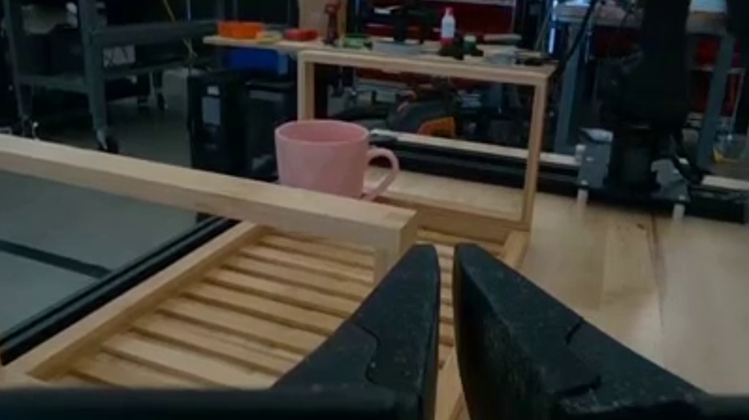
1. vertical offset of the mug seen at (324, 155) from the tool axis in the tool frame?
down by 0.115 m
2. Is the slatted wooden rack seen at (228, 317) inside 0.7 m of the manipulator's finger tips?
yes
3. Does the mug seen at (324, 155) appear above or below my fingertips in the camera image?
above
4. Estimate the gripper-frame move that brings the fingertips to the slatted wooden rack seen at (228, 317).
left by 0.134 m / down by 0.194 m / forward by 0.284 m
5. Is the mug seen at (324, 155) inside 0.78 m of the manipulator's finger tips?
yes
